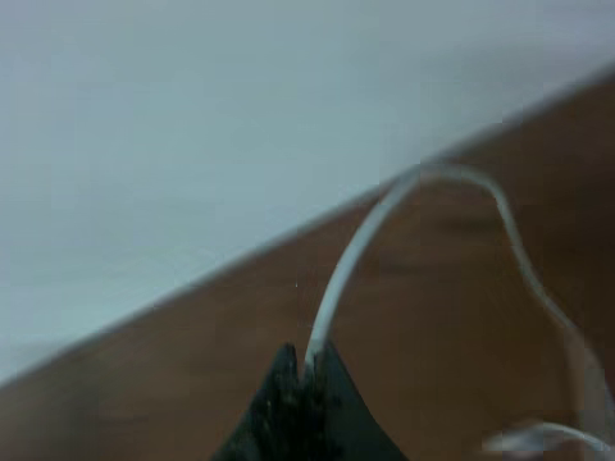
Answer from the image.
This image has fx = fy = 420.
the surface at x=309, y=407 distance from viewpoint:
7.3 centimetres
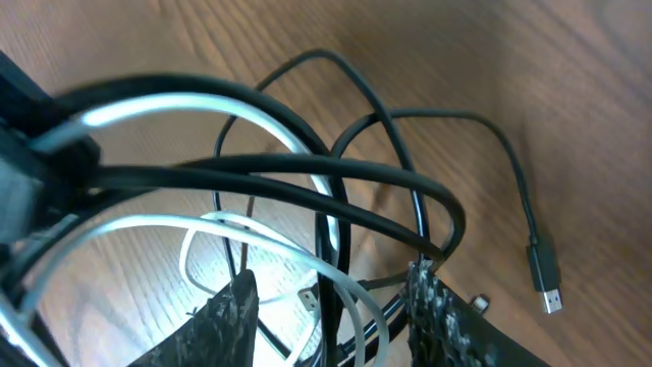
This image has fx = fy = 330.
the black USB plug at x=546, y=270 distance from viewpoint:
20.2 centimetres
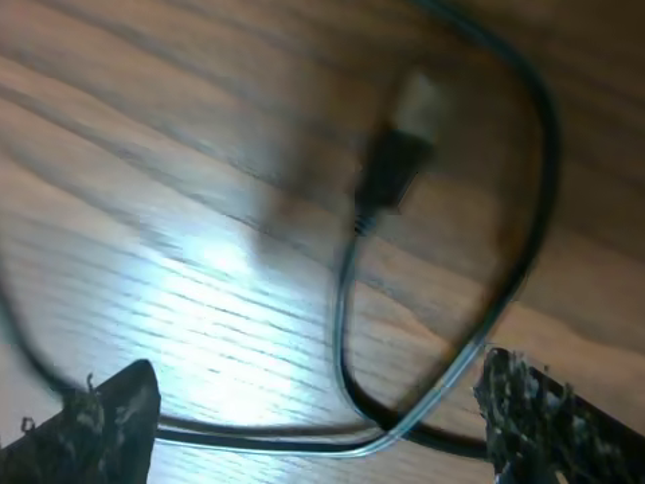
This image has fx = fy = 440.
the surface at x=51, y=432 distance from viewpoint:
6.3 centimetres
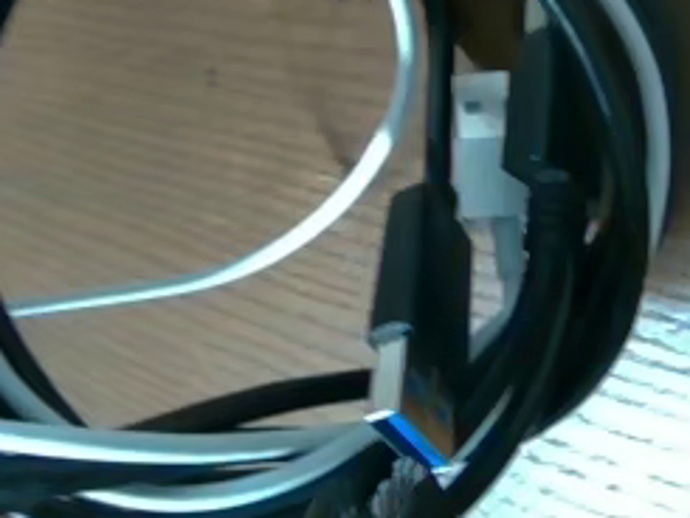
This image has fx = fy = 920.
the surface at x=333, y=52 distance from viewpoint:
17.8 centimetres
